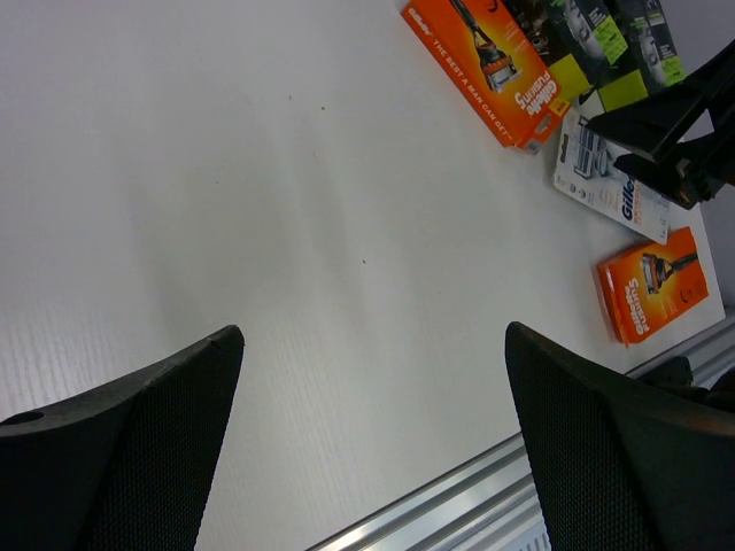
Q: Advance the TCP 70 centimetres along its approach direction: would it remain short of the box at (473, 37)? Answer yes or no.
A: no
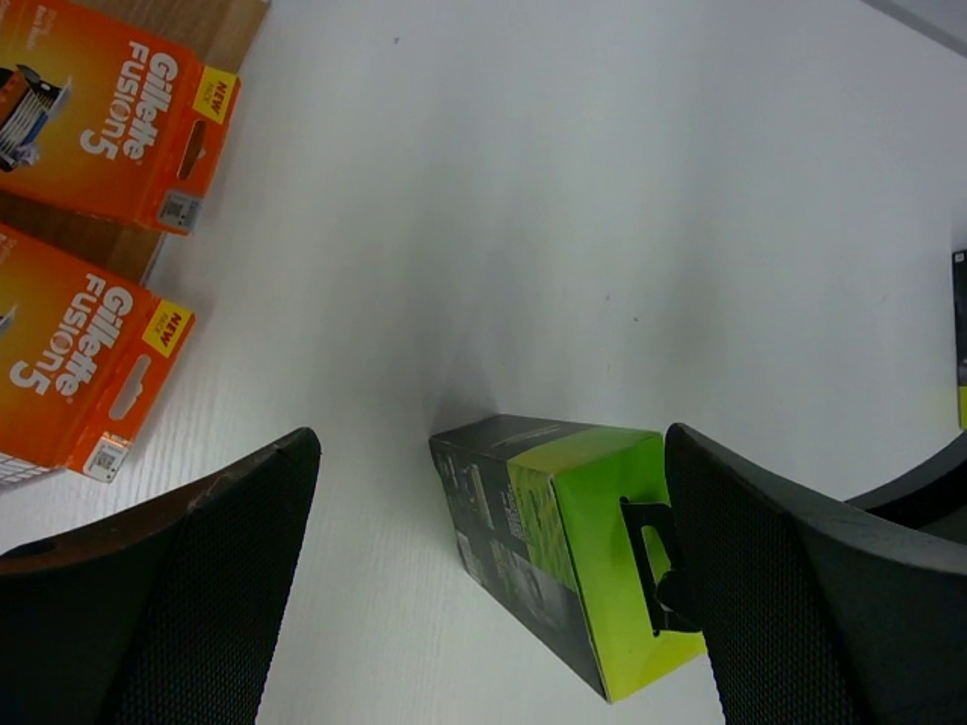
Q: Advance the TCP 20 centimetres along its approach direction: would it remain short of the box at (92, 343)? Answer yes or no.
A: no
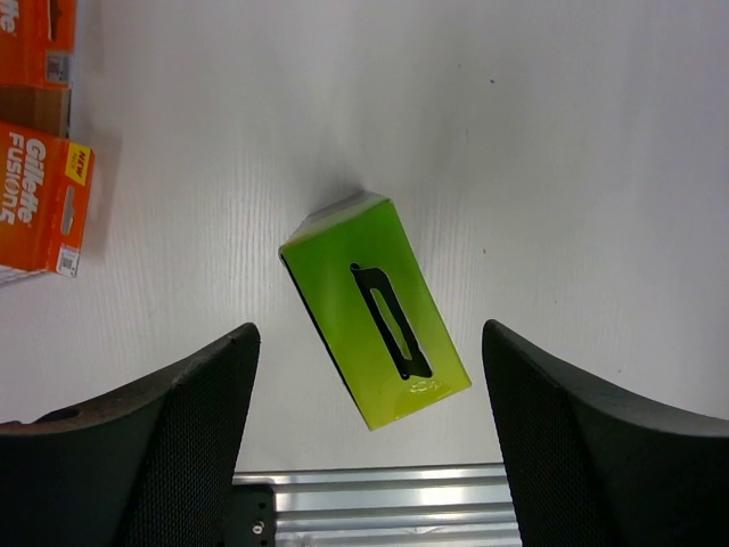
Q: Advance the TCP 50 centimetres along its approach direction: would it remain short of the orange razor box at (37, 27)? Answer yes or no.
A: no
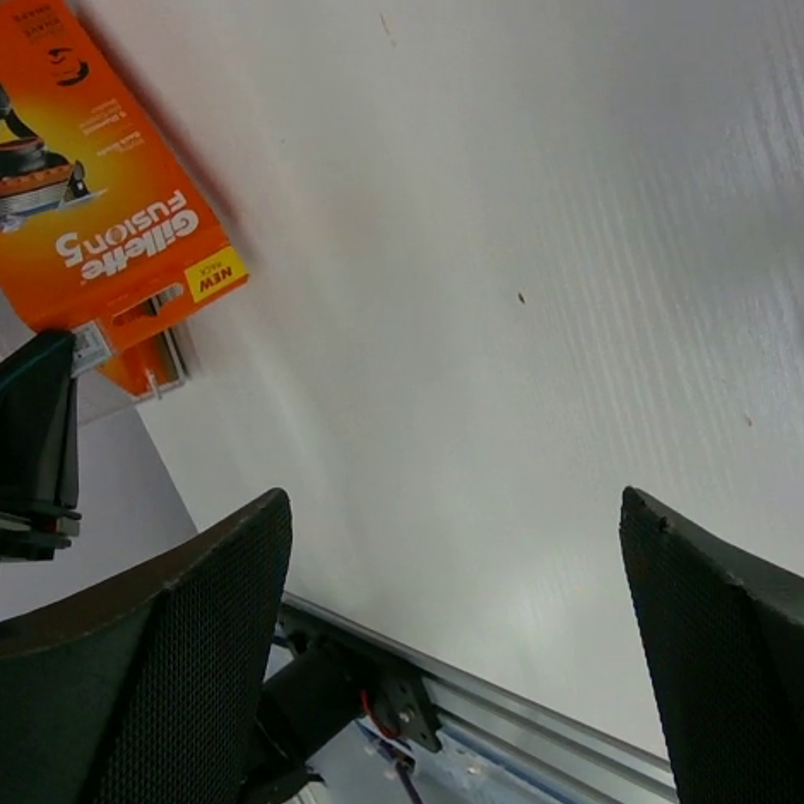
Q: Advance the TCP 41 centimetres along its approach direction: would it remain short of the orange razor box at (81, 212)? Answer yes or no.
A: no
